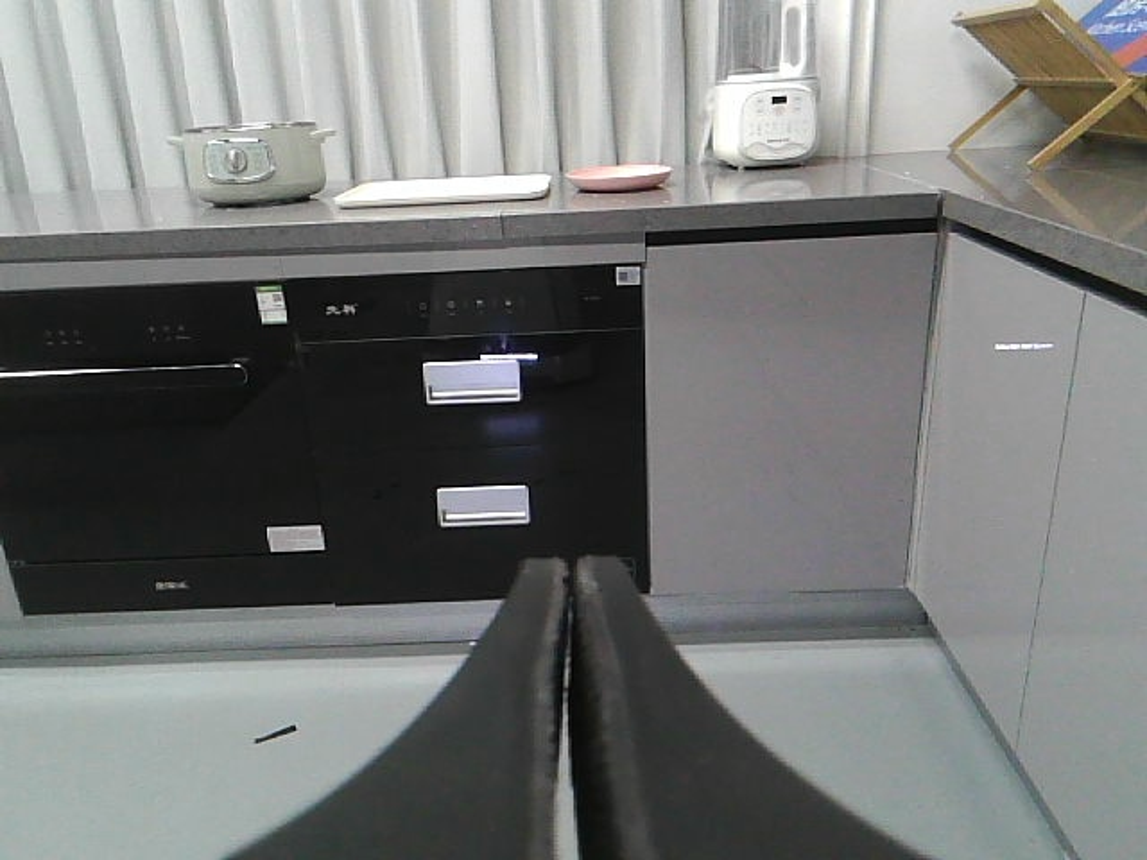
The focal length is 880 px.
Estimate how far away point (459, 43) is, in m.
1.900
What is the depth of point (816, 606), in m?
1.675
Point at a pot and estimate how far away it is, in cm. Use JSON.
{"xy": [253, 162], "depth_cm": 157.4}
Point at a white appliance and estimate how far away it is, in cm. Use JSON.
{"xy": [766, 90], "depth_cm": 173.1}
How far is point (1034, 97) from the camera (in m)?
1.906
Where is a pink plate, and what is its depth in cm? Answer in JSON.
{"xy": [612, 180], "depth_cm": 155.7}
